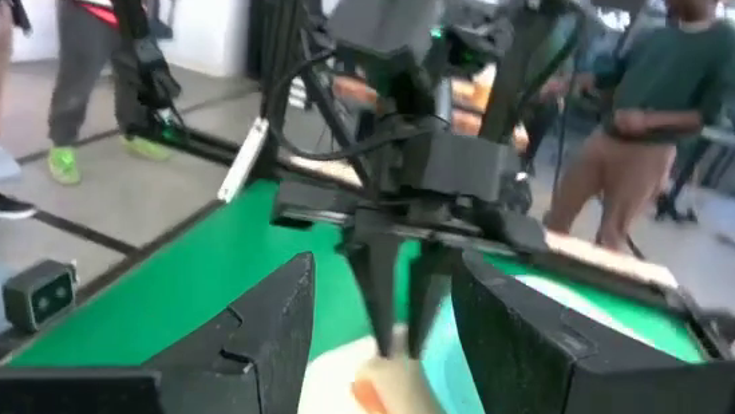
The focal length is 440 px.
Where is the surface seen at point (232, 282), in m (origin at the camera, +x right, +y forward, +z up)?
(-0.154, 0.492, -0.085)

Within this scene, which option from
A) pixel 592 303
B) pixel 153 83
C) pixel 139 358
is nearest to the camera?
pixel 139 358

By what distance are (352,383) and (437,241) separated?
199mm

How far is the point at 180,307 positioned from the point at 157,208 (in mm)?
1803

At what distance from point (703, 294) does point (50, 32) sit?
15.606 feet

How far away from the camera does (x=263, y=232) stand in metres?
0.598

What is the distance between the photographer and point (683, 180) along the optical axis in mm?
3666

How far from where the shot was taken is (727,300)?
8.500ft

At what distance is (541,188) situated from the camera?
3.363 meters

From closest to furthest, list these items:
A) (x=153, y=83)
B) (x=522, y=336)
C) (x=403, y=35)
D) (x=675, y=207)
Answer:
(x=522, y=336), (x=403, y=35), (x=153, y=83), (x=675, y=207)

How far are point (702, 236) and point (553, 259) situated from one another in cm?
355.4

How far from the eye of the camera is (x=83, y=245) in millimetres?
1685

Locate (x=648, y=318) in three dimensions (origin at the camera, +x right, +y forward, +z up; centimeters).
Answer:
(40.6, 64.2, -16.0)

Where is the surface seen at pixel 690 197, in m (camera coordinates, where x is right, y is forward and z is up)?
(2.921, 4.020, 0.086)

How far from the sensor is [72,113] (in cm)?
207.6

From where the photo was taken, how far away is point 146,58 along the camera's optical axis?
0.709m

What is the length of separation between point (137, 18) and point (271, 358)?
0.777 m

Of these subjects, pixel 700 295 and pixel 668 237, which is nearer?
pixel 700 295

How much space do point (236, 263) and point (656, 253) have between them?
3186mm

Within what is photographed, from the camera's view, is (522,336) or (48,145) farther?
(48,145)

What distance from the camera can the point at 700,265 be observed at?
9.590 feet

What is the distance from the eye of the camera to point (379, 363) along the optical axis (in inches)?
16.85

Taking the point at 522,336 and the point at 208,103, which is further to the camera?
the point at 208,103
